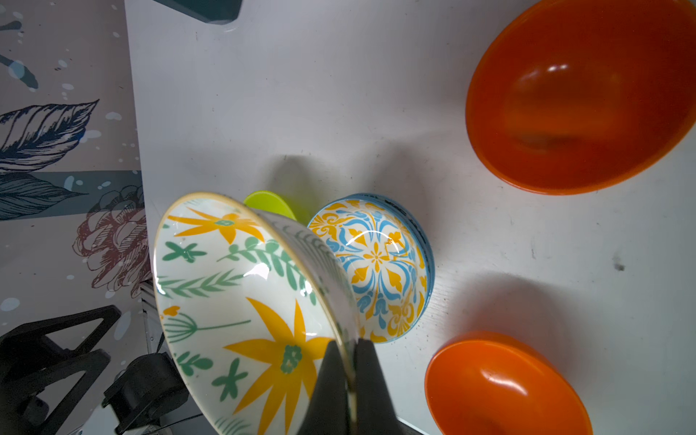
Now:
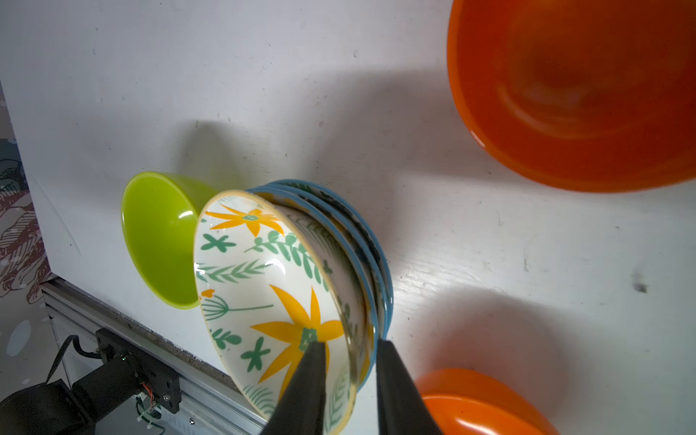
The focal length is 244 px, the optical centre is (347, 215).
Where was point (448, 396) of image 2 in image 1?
[475, 341]
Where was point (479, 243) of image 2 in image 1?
[497, 238]
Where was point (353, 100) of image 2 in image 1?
[402, 140]
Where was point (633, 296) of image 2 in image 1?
[615, 274]
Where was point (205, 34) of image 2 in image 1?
[297, 98]
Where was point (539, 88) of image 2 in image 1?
[531, 131]
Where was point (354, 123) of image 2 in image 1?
[402, 155]
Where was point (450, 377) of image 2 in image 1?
[477, 334]
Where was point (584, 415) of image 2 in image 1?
[590, 375]
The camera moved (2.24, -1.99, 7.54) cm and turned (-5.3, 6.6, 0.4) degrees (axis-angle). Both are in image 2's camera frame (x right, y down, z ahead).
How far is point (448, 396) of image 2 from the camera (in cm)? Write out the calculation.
Same point in image 1: (475, 341)
Lens distortion: small, but non-square pixels can throw off triangulation
Estimated depth ≈ 13.4 cm
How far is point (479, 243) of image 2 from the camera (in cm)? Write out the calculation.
Same point in image 1: (497, 238)
Lens distortion: small
Without the rotation = (497, 238) rotated by (5.3, -6.6, -0.4) degrees = (460, 214)
Parallax in y = 214 − 243 = -29 px
Pixels from centre = 214 − 215 = -1 px
Depth = (focal length × move down − pixels from centre × move ahead) ÷ parallax = (244 × (-1.99) − (-1) × 7.54) ÷ (-29) = (-485.56 − (-7.54)) ÷ (-29) = -478.02 ÷ (-29) = 16.5 cm
